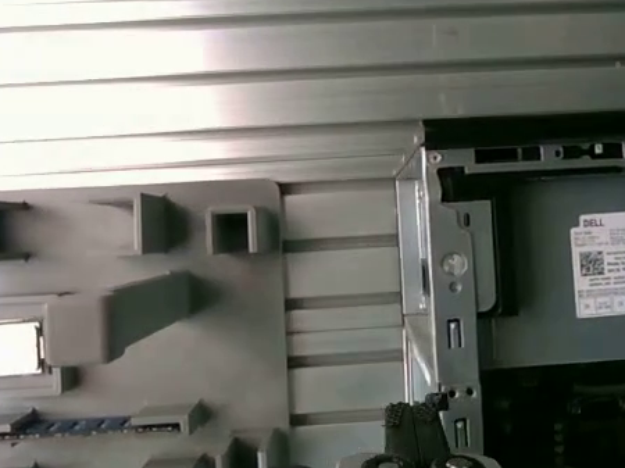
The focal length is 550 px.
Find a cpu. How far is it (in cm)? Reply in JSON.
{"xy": [14, 349], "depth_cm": 35.3}
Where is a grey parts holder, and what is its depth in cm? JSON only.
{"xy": [235, 356], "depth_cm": 37.1}
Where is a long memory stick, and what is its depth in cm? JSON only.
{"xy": [77, 427], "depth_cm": 35.5}
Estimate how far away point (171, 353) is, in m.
0.37
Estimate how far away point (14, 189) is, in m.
0.38
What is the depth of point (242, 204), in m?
0.37
